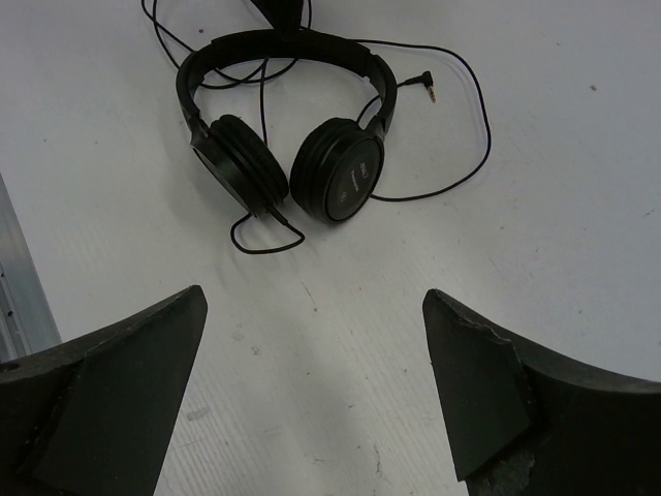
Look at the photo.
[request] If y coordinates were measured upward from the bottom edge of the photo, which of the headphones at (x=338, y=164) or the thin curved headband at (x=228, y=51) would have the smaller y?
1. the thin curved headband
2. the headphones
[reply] 2
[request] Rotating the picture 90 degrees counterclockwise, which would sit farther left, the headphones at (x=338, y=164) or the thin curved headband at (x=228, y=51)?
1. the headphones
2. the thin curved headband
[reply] 2
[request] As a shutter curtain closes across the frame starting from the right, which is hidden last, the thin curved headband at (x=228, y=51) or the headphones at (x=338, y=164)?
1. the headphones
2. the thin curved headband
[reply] 2
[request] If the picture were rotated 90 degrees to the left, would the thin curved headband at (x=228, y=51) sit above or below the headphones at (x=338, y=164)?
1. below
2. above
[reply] 1
